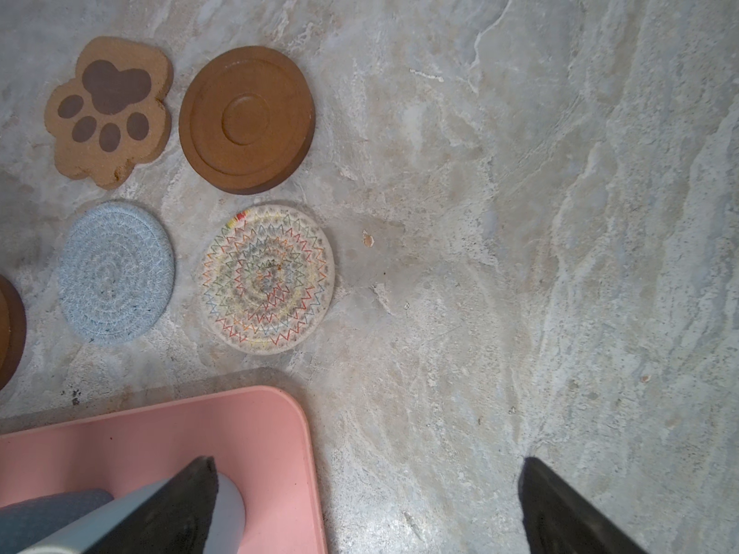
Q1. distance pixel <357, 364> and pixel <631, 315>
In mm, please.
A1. Roughly 185 millimeters

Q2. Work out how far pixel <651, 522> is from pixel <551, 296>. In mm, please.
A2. Roughly 142 millimeters

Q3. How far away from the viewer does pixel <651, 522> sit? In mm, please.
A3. Roughly 190 millimeters

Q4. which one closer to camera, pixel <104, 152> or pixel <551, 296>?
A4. Pixel <551, 296>

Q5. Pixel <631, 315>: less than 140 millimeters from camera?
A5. No

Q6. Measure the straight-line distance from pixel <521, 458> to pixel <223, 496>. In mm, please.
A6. Roughly 199 millimeters

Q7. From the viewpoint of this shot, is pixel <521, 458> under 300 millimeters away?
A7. Yes

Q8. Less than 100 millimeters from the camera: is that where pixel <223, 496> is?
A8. No

